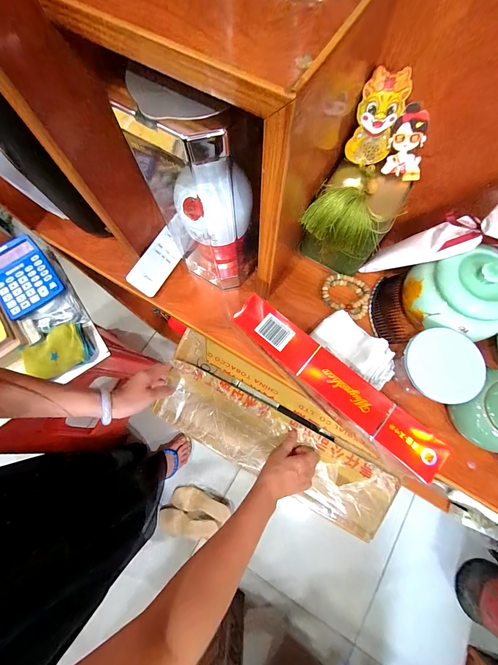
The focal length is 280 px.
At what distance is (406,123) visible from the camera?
30.1cm

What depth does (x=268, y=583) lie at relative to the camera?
909 millimetres

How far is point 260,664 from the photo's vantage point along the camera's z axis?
83.4cm

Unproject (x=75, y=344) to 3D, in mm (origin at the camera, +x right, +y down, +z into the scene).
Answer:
(-339, 24, 540)

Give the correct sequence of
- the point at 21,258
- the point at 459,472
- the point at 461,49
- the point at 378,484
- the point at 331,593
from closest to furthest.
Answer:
1. the point at 461,49
2. the point at 459,472
3. the point at 378,484
4. the point at 21,258
5. the point at 331,593

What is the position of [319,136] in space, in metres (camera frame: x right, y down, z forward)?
(0.086, -0.240, 0.338)

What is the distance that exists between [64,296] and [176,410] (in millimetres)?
339

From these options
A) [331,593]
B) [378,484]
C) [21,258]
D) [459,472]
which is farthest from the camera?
[331,593]

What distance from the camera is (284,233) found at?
1.455ft

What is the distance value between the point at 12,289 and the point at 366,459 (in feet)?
2.468

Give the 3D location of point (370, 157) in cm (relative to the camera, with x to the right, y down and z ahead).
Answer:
(14.7, -21.1, 33.3)

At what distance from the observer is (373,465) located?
476mm

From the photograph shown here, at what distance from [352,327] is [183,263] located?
287 mm

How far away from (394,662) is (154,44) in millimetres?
1497

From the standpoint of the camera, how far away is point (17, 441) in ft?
1.954

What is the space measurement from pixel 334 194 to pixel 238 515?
0.430 metres

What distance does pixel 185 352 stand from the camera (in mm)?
526

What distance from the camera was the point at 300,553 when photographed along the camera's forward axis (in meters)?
0.934

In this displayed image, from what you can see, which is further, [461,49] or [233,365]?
[233,365]

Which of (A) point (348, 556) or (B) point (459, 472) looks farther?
(A) point (348, 556)

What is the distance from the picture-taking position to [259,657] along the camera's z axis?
843 mm

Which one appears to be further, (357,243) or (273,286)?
(273,286)

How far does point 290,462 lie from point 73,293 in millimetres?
556
